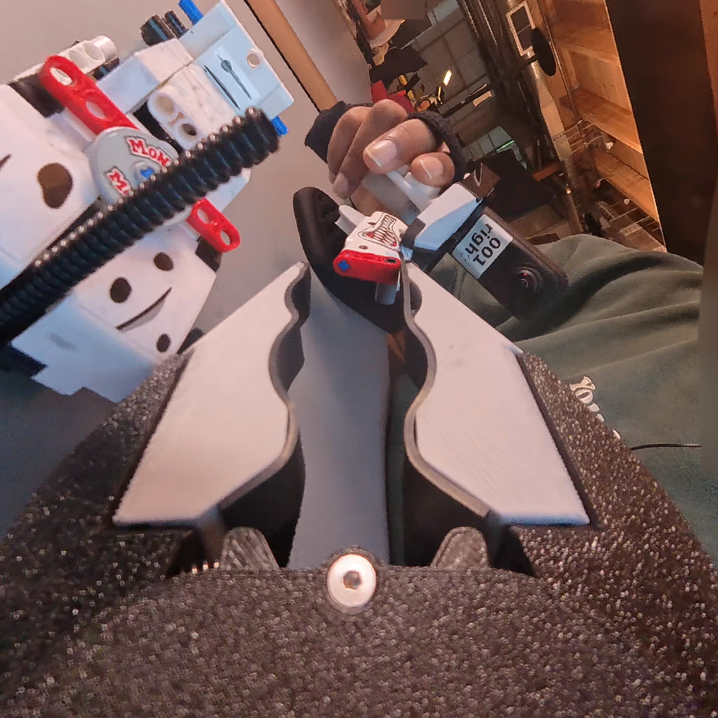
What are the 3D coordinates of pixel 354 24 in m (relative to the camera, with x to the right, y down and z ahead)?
(-0.038, -2.365, 2.704)

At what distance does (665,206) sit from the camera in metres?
4.341

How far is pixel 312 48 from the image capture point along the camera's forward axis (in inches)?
23.82

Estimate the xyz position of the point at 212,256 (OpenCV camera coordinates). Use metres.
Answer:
(-0.041, -0.030, 0.115)

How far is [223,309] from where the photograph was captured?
23.4 centimetres

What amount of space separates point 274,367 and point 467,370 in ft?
0.138

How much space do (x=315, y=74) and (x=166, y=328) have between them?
0.636 meters

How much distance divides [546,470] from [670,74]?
4.946 m

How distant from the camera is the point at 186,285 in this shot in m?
0.104

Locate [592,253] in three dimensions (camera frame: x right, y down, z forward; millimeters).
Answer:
(233, -110, 410)

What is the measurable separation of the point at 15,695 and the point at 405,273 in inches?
4.49

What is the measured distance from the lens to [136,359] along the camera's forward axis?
93mm

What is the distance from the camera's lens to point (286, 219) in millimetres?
351

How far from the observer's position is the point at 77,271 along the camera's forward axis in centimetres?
7.6

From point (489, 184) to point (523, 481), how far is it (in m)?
0.204

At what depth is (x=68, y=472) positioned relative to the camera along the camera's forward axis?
2.84 inches

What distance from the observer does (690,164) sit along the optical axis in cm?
377.5
